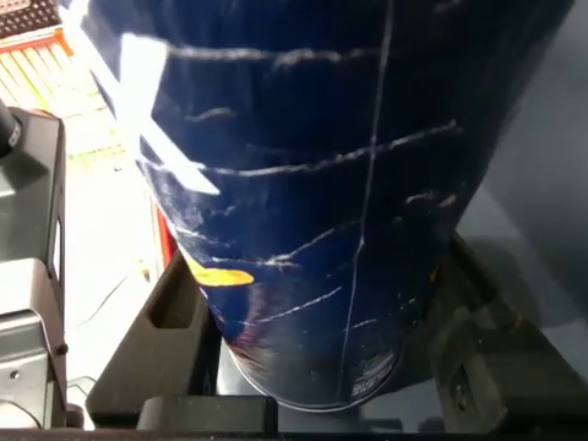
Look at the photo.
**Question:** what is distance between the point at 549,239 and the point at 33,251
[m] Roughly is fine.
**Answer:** 0.37

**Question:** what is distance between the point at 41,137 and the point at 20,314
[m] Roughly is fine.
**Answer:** 0.19

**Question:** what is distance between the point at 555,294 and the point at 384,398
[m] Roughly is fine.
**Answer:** 0.08

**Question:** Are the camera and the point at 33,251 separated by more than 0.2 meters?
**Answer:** yes

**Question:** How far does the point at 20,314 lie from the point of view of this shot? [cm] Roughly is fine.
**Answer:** 29

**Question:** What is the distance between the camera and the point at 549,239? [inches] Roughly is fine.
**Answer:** 7

